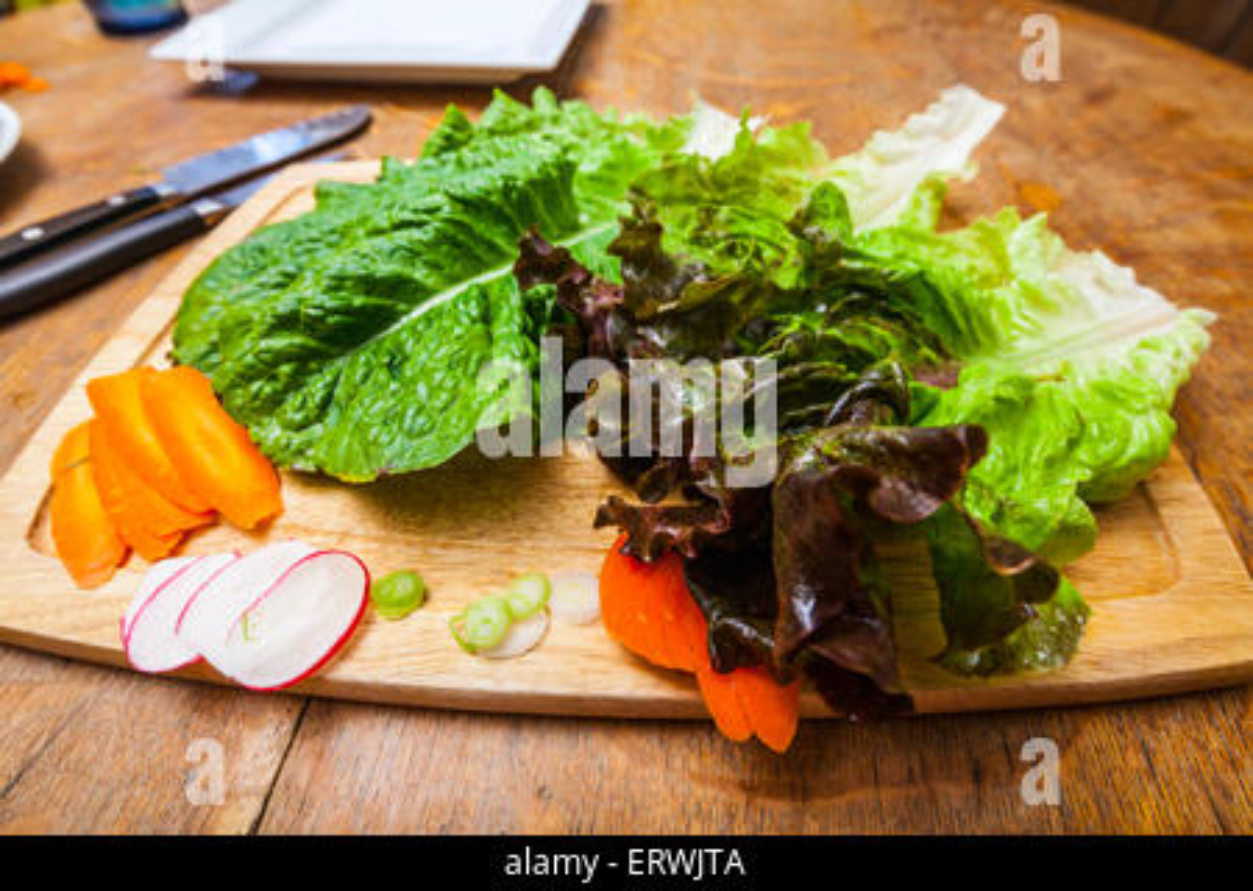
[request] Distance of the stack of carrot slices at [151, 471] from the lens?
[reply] Somewhere near 30.4 cm.
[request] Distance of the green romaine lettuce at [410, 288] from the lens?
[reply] Somewhere near 31.4 cm.
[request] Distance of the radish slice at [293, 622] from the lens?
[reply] Somewhere near 27.2 cm.
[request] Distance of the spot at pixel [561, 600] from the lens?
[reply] Somewhere near 28.5 cm.
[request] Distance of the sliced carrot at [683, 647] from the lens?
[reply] Somewhere near 26.0 cm.
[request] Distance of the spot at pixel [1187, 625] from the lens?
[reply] Somewhere near 27.2 cm.
